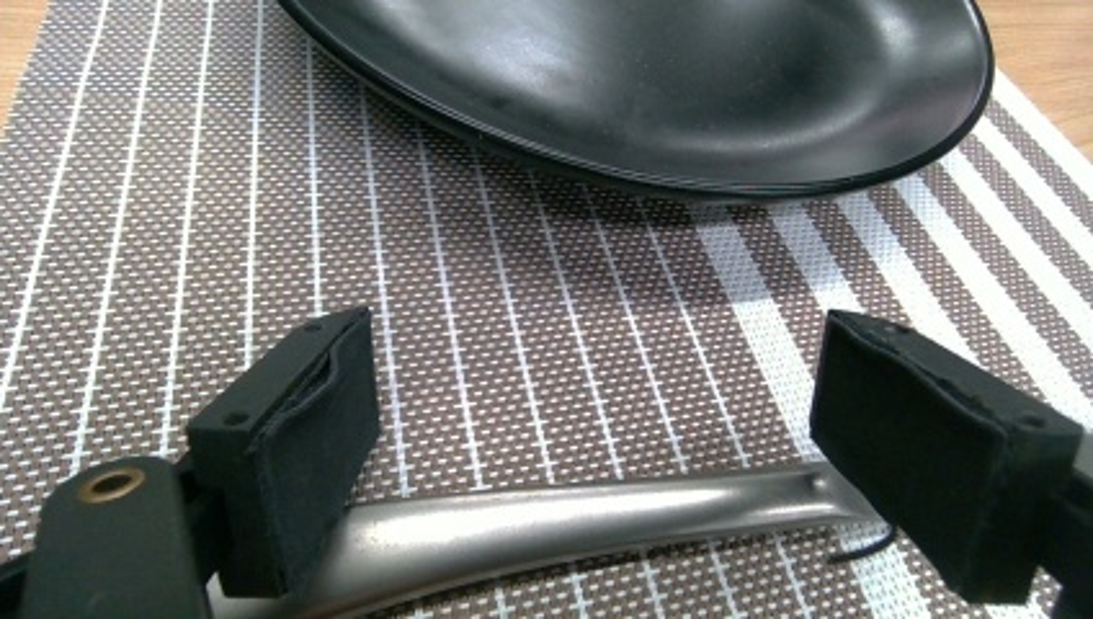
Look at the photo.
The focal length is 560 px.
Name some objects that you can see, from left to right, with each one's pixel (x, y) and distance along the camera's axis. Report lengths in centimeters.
striped woven placemat: [186, 184]; 12.3 cm
silver metal utensil handle: [390, 553]; 8.6 cm
black bowl: [692, 99]; 15.6 cm

